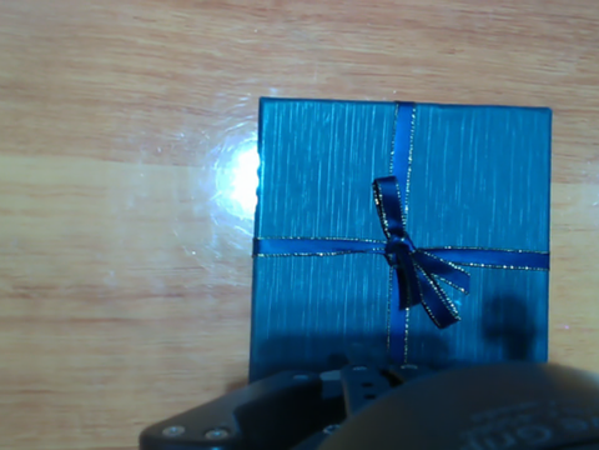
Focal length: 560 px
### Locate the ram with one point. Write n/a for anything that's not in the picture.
n/a

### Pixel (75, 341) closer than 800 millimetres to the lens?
yes

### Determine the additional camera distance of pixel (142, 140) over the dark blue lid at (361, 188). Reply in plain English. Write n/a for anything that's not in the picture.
The range offset of pixel (142, 140) beyond the dark blue lid at (361, 188) is 70 millimetres.

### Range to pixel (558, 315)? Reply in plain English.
The range from the camera to pixel (558, 315) is 373 millimetres.

